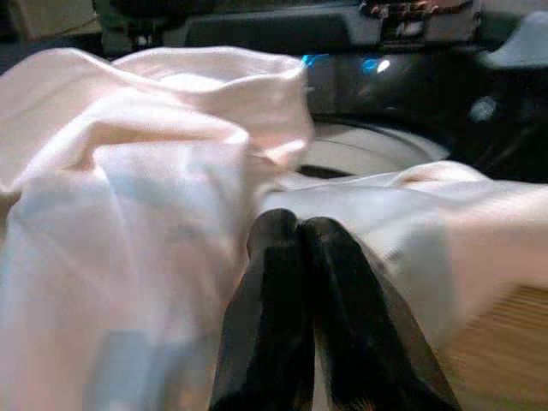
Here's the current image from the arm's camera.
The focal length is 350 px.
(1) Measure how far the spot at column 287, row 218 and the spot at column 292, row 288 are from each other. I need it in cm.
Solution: 3
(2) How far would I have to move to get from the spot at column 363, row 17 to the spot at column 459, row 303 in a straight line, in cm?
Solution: 40
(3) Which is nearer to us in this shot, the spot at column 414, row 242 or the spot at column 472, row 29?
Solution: spot at column 414, row 242
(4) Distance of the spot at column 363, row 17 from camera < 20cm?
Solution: No
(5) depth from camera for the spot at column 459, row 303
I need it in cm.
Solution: 9
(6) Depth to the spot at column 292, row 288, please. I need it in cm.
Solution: 6
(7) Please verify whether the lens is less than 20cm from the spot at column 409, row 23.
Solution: No
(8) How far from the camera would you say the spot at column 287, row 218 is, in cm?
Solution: 9
